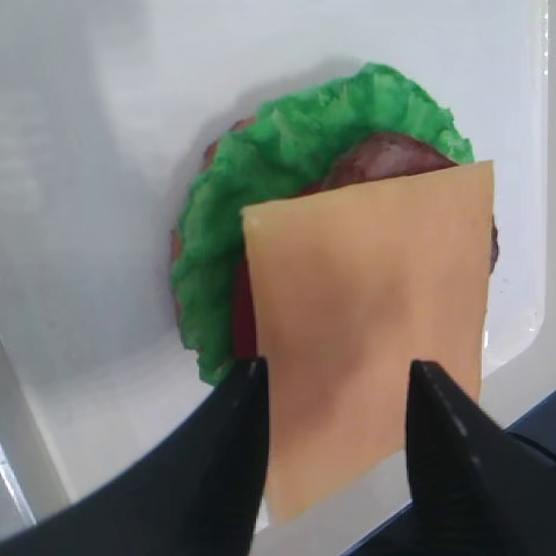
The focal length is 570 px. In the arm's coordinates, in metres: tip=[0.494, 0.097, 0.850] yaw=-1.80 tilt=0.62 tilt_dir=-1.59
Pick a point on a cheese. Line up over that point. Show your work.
Cheese: at (370, 272)
Where the gripper would land: (293, 353)
Error right in the image ≈ 0.023 m
Error up in the image ≈ 0.017 m
Image right, in the arm's axes = (cos(yaw), sin(yaw)) = (cos(-1.80), sin(-1.80)) = (-0.227, -0.974)
Image up, in the arm's axes = (-sin(yaw), cos(yaw)) = (0.974, -0.227)
Move = error right × image right + error up × image up = 0.023 × (-0.227, -0.974) + 0.017 × (0.974, -0.227) = (0.011, -0.026) m
Target = tip + move = (0.494, 0.097) + (0.011, -0.026) = (0.505, 0.071) m
Length of the move = √(0.011² + (-0.026)²) = 0.028 m
Lined up before moving (within 0.02 m)? 0.028 ≥ 0.02, so no
